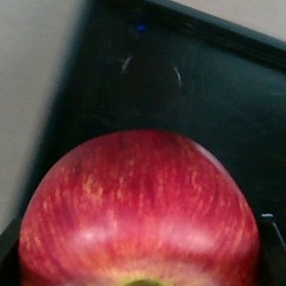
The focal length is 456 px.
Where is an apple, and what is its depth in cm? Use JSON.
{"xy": [140, 234], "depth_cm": 12.1}
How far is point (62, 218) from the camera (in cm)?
12.5
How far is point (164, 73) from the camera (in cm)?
31.3
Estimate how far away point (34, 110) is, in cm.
31.5
